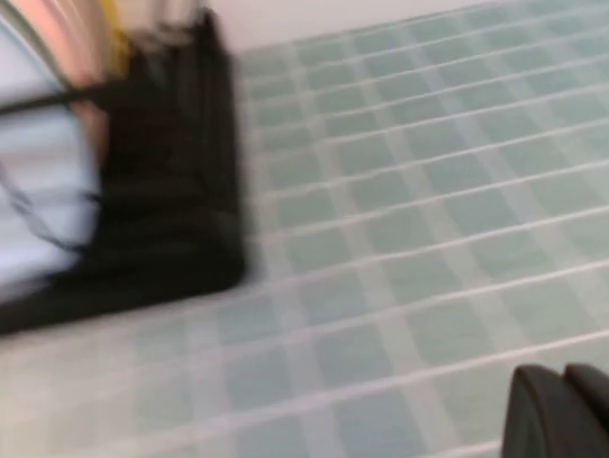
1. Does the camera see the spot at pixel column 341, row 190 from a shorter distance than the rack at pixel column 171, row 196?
nope
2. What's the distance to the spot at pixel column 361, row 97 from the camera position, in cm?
Looks like 53 centimetres.
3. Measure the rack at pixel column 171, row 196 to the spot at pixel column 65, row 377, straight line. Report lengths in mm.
Just about 113 millimetres.
